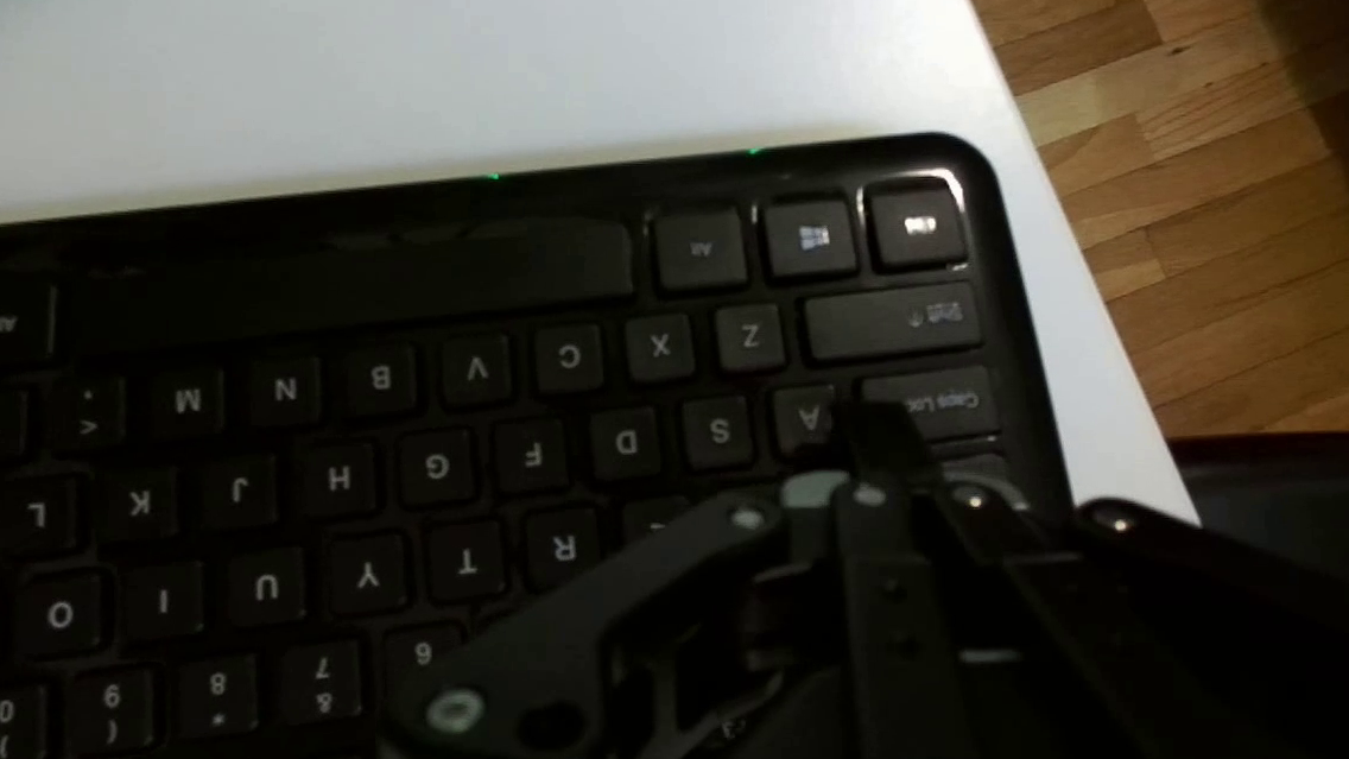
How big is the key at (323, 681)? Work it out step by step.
Actual size ≈ 1.5 cm
Edge pixels: (280, 687), (360, 677)
Size in the image = √((360 − 280)² + (687 − 677)²) = 81 px
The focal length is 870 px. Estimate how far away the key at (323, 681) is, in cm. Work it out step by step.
Distance = focal length × actual size ÷ size in the image = 870 × 1.5 ÷ 81 = 16.1 cm
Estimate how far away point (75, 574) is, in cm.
16.7
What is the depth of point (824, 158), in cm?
19.5
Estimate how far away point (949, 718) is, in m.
0.076
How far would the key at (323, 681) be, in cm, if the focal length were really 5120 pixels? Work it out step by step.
Distance = focal length × actual size ÷ size in the image = 5120 × 1.5 ÷ 81 = 94.8 cm
